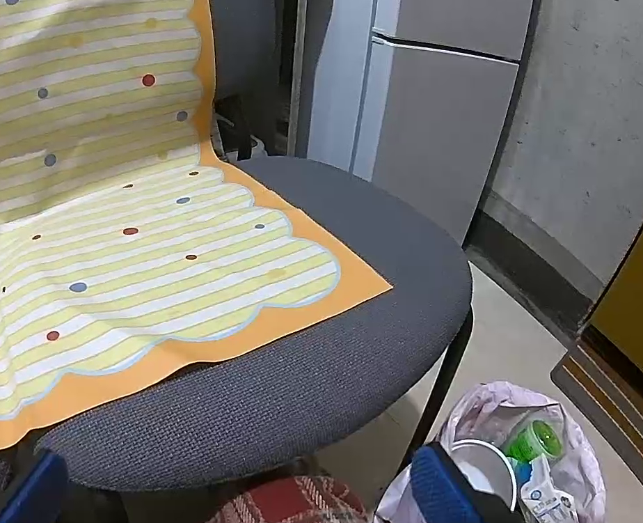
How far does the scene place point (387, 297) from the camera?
346mm

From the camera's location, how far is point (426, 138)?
0.793 metres

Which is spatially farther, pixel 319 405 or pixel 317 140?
pixel 317 140

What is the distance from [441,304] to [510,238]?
938 millimetres

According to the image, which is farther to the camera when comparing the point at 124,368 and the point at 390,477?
the point at 390,477

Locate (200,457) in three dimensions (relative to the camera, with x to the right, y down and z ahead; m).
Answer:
(-0.065, 0.109, 0.214)

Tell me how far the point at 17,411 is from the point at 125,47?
38.5cm

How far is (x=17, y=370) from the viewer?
0.730 ft

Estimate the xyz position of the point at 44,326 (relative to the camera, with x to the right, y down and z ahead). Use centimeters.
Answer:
(-19.4, 4.1, 25.5)

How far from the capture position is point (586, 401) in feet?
2.763

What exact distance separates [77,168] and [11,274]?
172 mm

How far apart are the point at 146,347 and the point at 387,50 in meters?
0.587

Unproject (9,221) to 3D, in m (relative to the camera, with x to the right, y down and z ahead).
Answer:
(-0.344, -0.061, 0.388)

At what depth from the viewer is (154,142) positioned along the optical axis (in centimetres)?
47.9

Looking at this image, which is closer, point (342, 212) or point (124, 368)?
point (124, 368)

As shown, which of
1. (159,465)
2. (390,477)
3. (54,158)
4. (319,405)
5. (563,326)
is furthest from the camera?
(563,326)

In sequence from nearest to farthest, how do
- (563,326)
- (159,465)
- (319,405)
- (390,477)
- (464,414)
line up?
(159,465), (319,405), (464,414), (390,477), (563,326)

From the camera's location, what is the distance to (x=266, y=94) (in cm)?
54.0

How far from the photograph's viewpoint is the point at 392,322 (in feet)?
1.071

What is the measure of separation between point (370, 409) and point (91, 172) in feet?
1.312

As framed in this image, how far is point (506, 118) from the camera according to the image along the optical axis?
1051 millimetres

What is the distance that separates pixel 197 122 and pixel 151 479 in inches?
16.93

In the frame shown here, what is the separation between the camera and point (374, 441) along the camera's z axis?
29.77 inches
